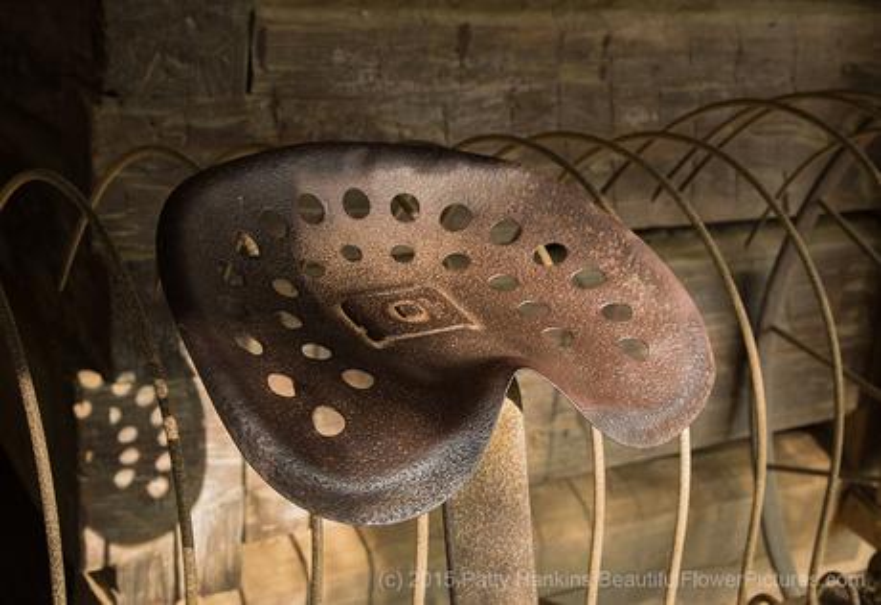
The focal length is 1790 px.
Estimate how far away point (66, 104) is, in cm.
179.4
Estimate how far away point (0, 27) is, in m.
1.996
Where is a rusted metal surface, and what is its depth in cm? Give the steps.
Location: (414, 316)
Edge pixels: (165, 293), (705, 343)
Apparent span = √((705 − 165)² + (343 − 293)²) = 542 px
Actual span ≈ 43.0 cm
Distance = focal length × actual span / apparent span = 1790 × 43.0 / 542 = 142.0 cm
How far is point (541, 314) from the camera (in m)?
1.475
